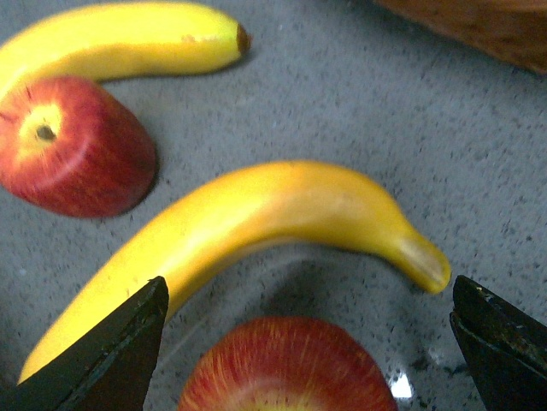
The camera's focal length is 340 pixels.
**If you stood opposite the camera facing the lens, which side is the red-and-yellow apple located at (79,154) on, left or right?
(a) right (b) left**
(a)

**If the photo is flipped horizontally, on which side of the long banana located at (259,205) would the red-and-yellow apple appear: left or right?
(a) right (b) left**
(a)

